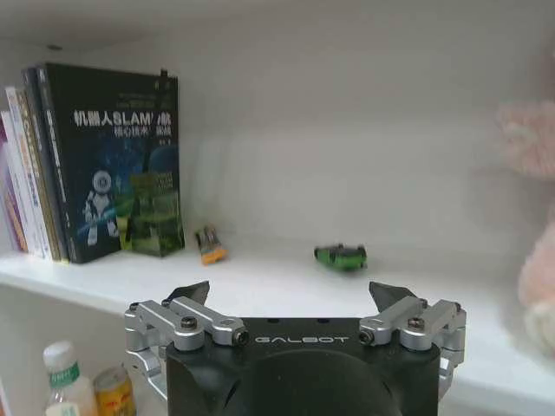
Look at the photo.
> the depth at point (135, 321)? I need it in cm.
I'd estimate 16.3 cm.
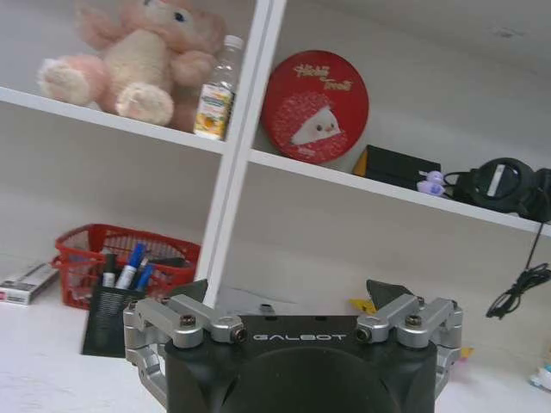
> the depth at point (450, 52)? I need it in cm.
I'd estimate 74.2 cm.
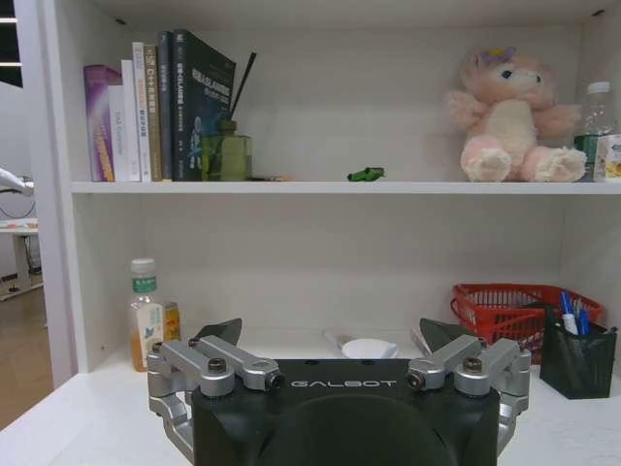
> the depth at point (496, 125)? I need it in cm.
I'd estimate 71.2 cm.
